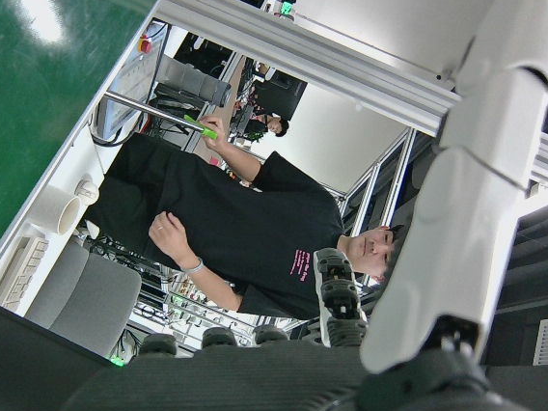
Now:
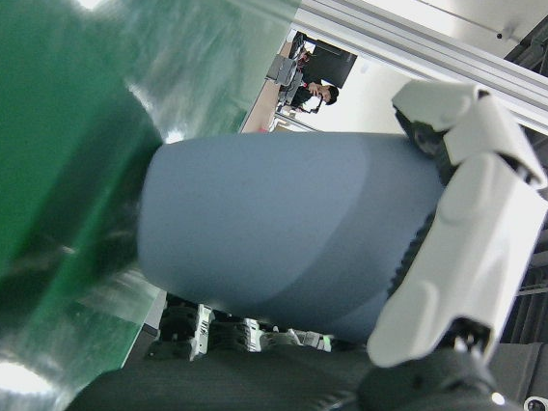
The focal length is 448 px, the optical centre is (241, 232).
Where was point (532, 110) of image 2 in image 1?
[424, 115]
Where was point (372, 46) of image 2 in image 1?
[275, 54]
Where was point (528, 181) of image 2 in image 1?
moved
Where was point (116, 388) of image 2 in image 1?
on the gripper
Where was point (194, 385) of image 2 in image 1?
on the gripper
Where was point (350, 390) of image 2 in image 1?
on the gripper
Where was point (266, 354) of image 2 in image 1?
on the gripper
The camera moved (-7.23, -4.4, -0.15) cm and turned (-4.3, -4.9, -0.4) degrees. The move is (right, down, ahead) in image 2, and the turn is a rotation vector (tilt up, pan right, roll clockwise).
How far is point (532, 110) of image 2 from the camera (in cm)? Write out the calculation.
Same point in image 1: (424, 115)
Lens distortion: small
Corrected for the turn = (424, 115) rotated by (4.3, 4.9, 0.4) degrees = (476, 74)
Parallax in x = 476 - 532 = -56 px
Pixels from centre = 476 - 241 = 235 px
Depth = (focal length * move right - pixels from centre * move ahead) / parallax = (448 * (-7.23) - 235 * (-0.15)) / (-56) = (-3239.04 - (-35.25)) / (-56) = -3203.79 / (-56) = 57.2 cm
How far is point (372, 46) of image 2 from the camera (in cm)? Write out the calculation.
Same point in image 1: (275, 54)
Lens distortion: small
Corrected for the turn = (275, 54) rotated by (4.3, 4.9, 0.4) degrees = (317, 12)
Parallax in x = 317 - 372 = -55 px
Pixels from centre = 317 - 241 = 76 px
Depth = (focal length * move right - pixels from centre * move ahead) / parallax = (448 * (-7.23) - 76 * (-0.15)) / (-55) = (-3239.04 - (-11.4)) / (-55) = -3227.64 / (-55) = 58.7 cm
